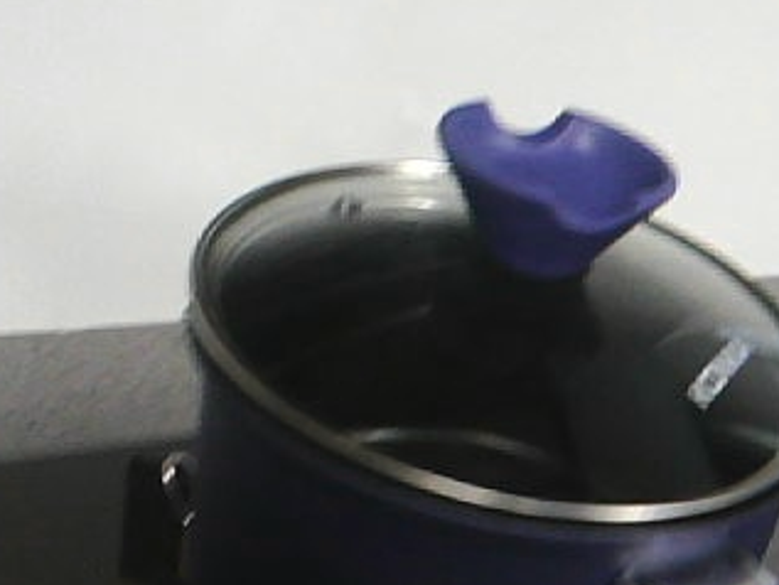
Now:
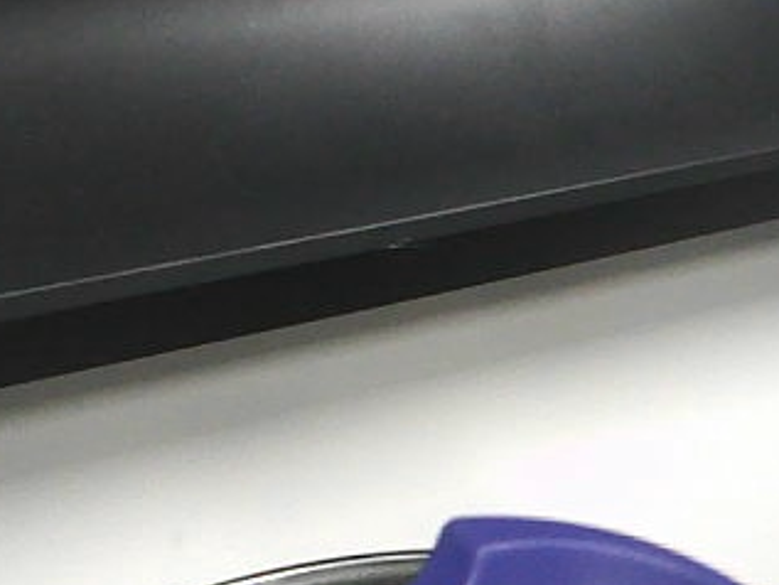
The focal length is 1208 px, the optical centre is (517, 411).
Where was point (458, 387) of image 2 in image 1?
out of view
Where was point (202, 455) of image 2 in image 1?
out of view
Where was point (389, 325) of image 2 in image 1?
out of view
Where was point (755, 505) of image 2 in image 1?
out of view
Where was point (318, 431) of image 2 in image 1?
out of view
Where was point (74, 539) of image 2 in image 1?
out of view
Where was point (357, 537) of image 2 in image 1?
out of view
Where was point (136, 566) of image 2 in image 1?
out of view
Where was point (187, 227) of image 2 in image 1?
out of view
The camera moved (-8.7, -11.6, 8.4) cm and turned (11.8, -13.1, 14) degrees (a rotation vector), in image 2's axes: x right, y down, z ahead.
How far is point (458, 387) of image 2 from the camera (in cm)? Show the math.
In image 1: out of view, so can't triangulate
Estimated depth ≈ 39.7 cm
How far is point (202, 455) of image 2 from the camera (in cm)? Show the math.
In image 1: out of view, so can't triangulate
Estimated depth ≈ 36.5 cm
